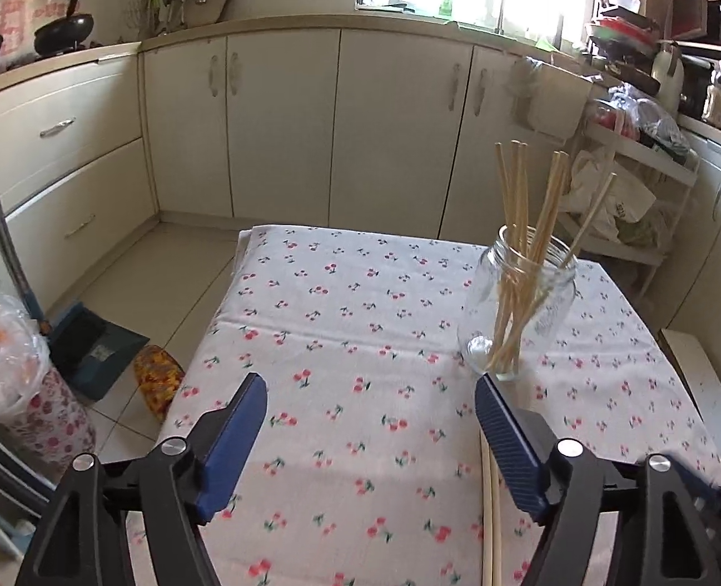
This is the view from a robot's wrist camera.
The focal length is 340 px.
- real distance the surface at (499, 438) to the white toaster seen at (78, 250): can't see any white toaster
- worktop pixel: (349, 328)
